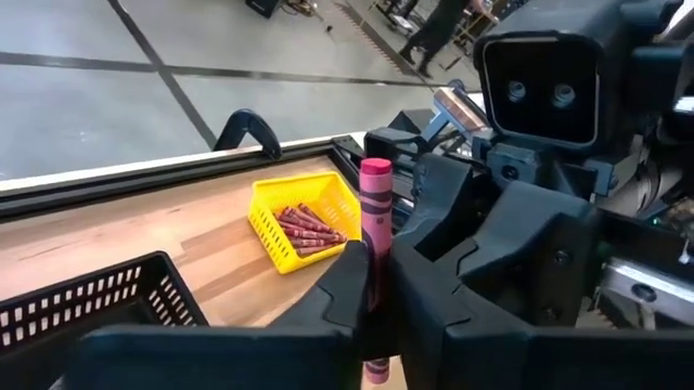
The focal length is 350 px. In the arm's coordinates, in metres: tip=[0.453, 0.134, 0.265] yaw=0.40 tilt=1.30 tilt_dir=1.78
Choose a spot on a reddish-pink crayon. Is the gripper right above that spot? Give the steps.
Reddish-pink crayon: pixel (375, 195)
Going straight down, the gripper lands: below the image
Offset right in the image ≈ -0.016 m
Offset up in the image ≈ 0.000 m
Image right, in the arm's axes = (cos(yaw), sin(yaw)) = (cos(0.40), sin(0.40)) = (0.921, 0.389)
Image up, in the arm's axes = (-sin(yaw), cos(yaw)) = (-0.389, 0.921)
Move = offset right · image right + offset up · image up = -0.016 · (0.921, 0.389) + 0.000 · (-0.389, 0.921) = (-0.015, -0.006) m
Goal = tip + move = (0.453, 0.134) + (-0.015, -0.006) = (0.438, 0.128) m
Length of the move = √((-0.015)² + (-0.006)²) = 0.016 m
Lined up (within 0.02 m)? 0.016 < 0.02, so yes
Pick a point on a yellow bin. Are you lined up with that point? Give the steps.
Yellow bin: pixel (298, 221)
Going straight down, the gripper lands: below the image
Offset right in the image ≈ 0.068 m
Offset up in the image ≈ 0.279 m
Image right, in the arm's axes = (cos(yaw), sin(yaw)) = (cos(0.40), sin(0.40)) = (0.921, 0.389)
Image up, in the arm's axes = (-sin(yaw), cos(yaw)) = (-0.389, 0.921)
Move = offset right · image right + offset up · image up = 0.068 · (0.921, 0.389) + 0.279 · (-0.389, 0.921) = (-0.046, 0.283) m
Goal = tip + move = (0.453, 0.134) + (-0.046, 0.283) = (0.407, 0.417) m
Length of the move = √((-0.046)² + 0.283²) = 0.287 m
Lined up (within 0.02 m)? 0.287 ≥ 0.02, so no
